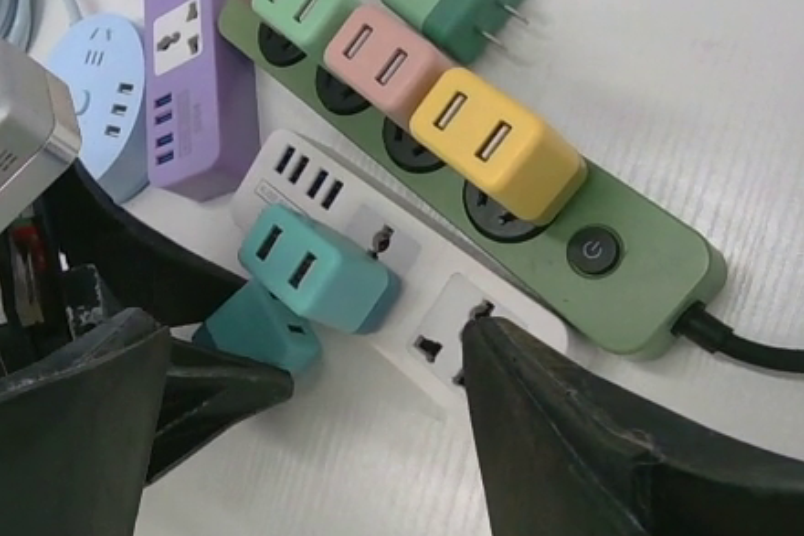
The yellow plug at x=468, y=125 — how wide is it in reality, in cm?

about 2.5 cm

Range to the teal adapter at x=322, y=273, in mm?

about 230 mm

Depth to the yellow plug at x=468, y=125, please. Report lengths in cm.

about 20.8 cm

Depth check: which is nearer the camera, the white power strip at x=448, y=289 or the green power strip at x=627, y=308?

the green power strip

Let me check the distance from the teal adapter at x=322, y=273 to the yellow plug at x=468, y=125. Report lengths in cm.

about 6.5 cm

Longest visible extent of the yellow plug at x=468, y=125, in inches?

about 2.1 in

